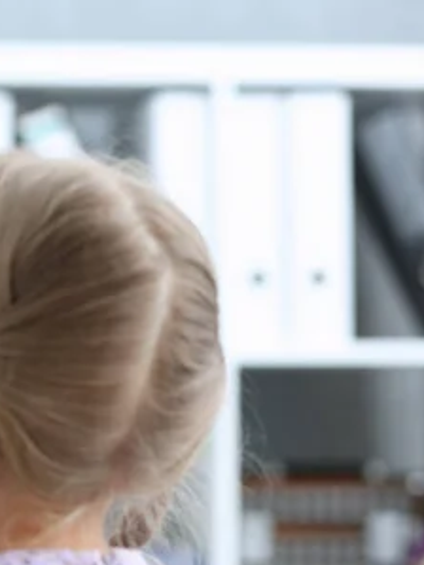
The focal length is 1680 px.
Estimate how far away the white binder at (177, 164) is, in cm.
260.4
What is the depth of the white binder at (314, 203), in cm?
260.5
